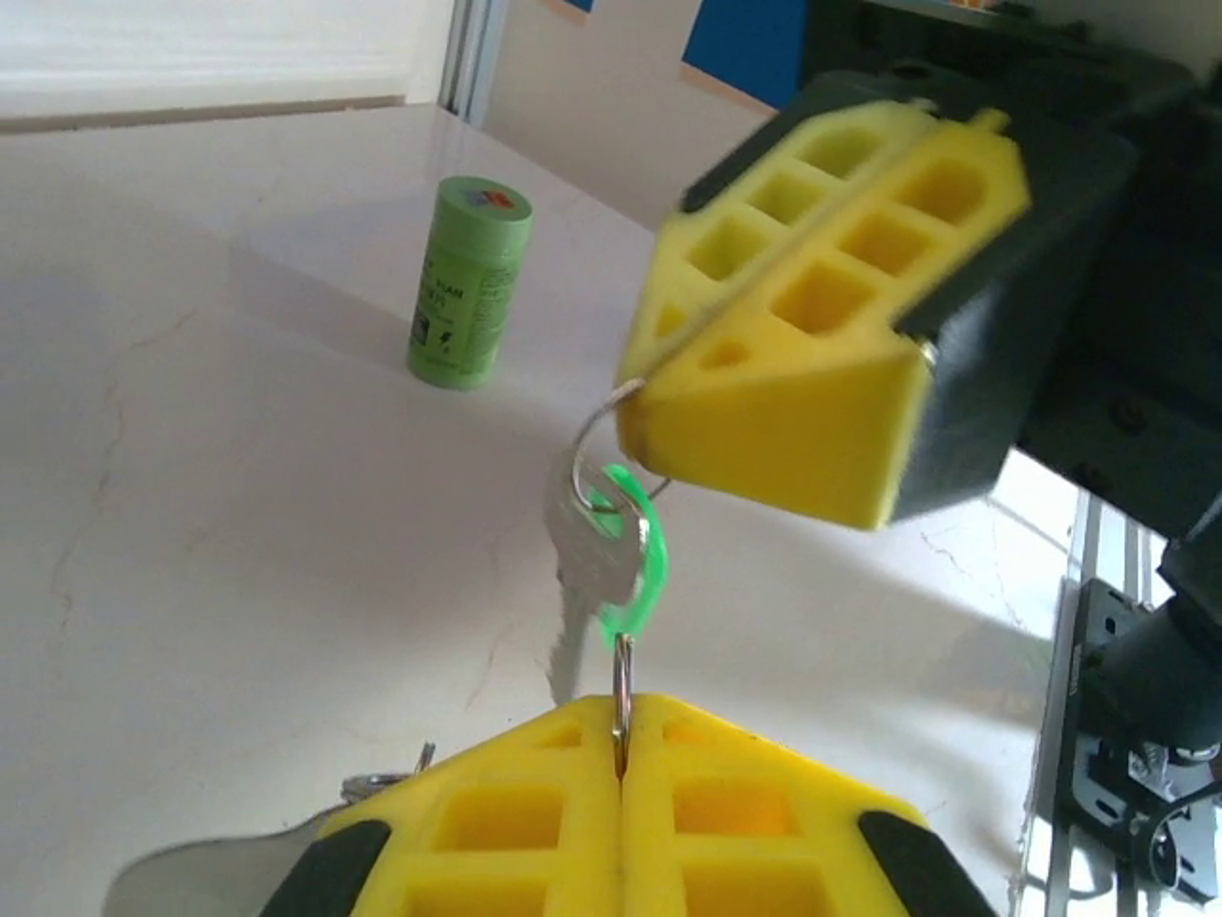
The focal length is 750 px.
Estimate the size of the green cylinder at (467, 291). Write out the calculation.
Physical size ≈ 11.4 cm
Edges: (449, 386), (490, 179)
Size in pixels = sqrt((490 - 449)^2 + (386 - 179)^2) = 211 px
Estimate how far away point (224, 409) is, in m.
0.36
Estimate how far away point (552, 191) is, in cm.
69.7
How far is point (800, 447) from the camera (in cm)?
10.0
